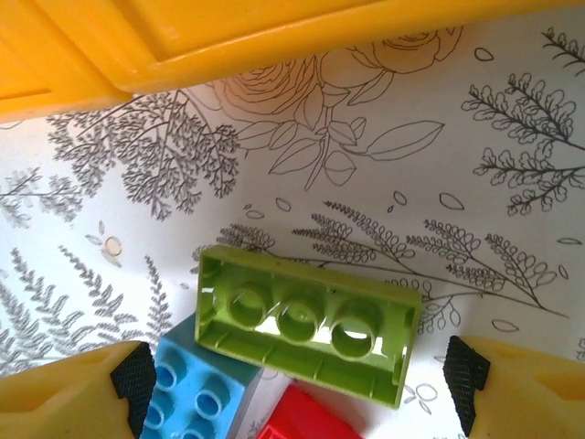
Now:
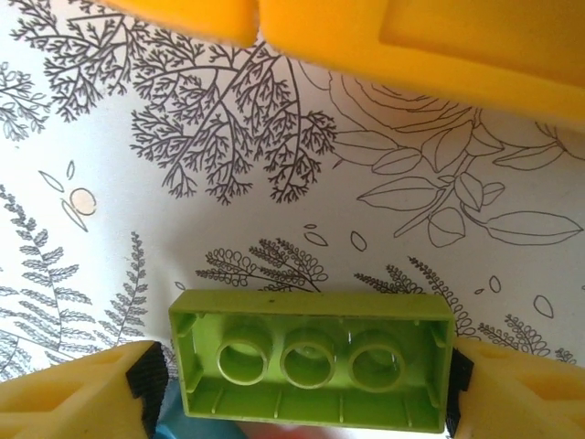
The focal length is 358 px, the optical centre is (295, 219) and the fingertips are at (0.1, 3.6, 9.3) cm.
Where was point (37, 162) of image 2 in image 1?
[83, 230]
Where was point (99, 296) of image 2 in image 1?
[140, 313]
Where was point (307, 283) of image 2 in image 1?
[263, 252]
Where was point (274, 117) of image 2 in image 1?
[197, 141]
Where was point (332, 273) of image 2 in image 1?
[276, 237]
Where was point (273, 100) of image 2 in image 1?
[193, 130]
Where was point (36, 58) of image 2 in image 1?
[68, 166]
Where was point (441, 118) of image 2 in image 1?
[297, 91]
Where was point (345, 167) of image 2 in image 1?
[252, 154]
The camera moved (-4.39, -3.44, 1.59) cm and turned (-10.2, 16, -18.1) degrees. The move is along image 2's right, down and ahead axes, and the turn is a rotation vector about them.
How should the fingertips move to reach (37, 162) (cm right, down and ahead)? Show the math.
Same point in image 1: (83, 230)
Lens distortion: small
With the camera's turn undone = (83, 230) rotated by (10.2, -16, 18.1) degrees = (-72, 56)
Shift in x = -72 - 37 = -109 px
Pixels from centre = -72 - 295 = -367 px
Depth = (focal length · move right - pixels from centre · move ahead) / shift = (358 · (-4.39) - (-367) · 1.59) / (-109) = (-1571.62 - (-583.53)) / (-109) = -988.09 / (-109) = 9.1 cm
Right of the camera = (x - centre x) · depth / focal length = (37 - 295) · 9.1 / 358 = -6.6 cm
Down from the camera = (y - centre y) · depth / focal length = (162 - 219) · 9.1 / 358 = -1.4 cm
Offset = (right, down, depth) - fingertips = (-6.6, -1.4, 9.1) - (0.1, 3.6, 9.3) = (-6.7, -5.0, -0.2) cm
Between the fingers? no
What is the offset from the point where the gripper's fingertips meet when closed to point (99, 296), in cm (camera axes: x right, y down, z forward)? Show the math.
Same point in image 1: (140, 313)
Lens distortion: small
With the camera's turn undone = (140, 313) rotated by (10.2, -16, 18.1) degrees = (-9, 181)
Shift in y = 181 - 296 = -115 px
Pixels from centre = 181 - 219 = -38 px
Depth = (focal length · move down - pixels from centre · move ahead) / shift = (358 · (-3.44) - (-38) · 1.59) / (-115) = (-1231.52 - (-60.42)) / (-115) = -1171.1 / (-115) = 10.2 cm
Right of the camera = (x - centre x) · depth / focal length = (99 - 295) · 10.2 / 358 = -5.6 cm
Down from the camera = (y - centre y) · depth / focal length = (296 - 219) · 10.2 / 358 = 2.2 cm
Offset = (right, down, depth) - fingertips = (-5.6, 2.2, 10.2) - (0.1, 3.6, 9.3) = (-5.7, -1.4, 0.9) cm
Between the fingers? no
